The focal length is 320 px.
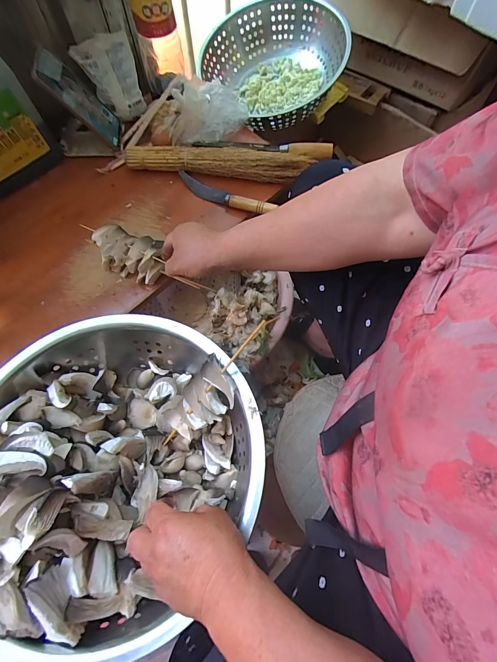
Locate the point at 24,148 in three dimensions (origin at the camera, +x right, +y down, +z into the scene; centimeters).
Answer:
(-40.6, -33.1, 57.9)

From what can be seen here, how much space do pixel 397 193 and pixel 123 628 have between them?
48.7 centimetres

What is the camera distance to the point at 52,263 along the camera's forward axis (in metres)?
0.57

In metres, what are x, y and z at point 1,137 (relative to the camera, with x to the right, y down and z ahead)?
(-0.421, -0.330, 0.546)

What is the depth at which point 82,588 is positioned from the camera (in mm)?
308

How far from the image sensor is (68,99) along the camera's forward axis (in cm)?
54.9

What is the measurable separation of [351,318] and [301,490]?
10.69 inches

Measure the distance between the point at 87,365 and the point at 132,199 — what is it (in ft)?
1.11

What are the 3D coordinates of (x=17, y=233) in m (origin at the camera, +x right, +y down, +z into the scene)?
(-0.435, -0.183, 0.602)

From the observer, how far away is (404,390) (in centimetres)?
17.9

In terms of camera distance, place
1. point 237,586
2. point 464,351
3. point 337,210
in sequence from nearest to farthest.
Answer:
point 464,351, point 237,586, point 337,210

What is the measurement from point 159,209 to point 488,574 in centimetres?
64.7

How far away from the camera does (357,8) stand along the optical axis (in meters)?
0.70

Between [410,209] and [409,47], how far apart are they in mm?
654

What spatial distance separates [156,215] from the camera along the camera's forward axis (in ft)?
2.01

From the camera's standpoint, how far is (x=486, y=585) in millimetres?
131

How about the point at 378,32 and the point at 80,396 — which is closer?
the point at 80,396

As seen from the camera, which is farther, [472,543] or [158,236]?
[158,236]

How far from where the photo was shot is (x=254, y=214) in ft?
1.98

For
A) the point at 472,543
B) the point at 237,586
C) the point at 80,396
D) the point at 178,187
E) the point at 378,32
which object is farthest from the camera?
the point at 378,32

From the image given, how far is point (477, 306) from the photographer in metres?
0.16

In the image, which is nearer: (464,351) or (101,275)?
(464,351)

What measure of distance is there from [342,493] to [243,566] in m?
0.11
